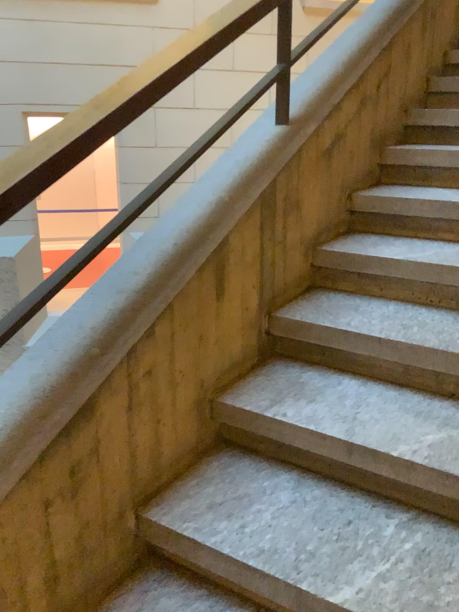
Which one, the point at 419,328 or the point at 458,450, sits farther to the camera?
the point at 419,328

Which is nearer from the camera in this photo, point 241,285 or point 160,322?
point 160,322

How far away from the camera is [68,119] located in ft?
3.88

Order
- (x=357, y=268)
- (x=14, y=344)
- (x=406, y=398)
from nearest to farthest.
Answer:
(x=14, y=344)
(x=406, y=398)
(x=357, y=268)

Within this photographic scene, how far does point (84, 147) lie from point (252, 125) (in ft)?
3.02

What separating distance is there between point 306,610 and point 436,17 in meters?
2.78

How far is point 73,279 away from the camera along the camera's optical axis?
1326 mm

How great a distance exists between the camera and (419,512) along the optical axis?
135 centimetres

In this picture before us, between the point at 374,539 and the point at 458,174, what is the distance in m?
1.57

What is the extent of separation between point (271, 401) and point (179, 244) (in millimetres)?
490

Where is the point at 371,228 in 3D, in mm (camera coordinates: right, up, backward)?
(542, 297, -2181)

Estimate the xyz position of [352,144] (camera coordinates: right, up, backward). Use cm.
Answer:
(47, 62, -218)

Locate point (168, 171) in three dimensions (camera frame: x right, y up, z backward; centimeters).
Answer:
(-16, 35, -149)

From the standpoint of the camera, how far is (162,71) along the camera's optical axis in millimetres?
1328

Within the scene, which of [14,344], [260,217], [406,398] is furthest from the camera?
[260,217]

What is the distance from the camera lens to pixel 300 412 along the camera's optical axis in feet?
4.94

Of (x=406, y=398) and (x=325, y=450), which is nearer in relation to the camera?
(x=325, y=450)

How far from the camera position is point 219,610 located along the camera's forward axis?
1282 mm

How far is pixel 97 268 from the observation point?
138cm

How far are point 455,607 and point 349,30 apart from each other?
7.11 feet

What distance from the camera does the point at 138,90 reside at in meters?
1.26

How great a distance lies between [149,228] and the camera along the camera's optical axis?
159 centimetres

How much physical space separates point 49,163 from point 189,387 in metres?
0.68
